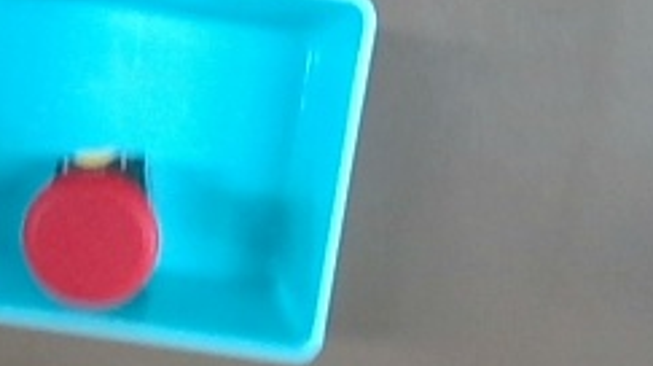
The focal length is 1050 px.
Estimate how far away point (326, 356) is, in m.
0.39
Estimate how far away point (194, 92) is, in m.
0.36
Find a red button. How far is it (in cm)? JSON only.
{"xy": [92, 235], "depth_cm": 29.2}
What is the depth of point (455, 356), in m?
0.39
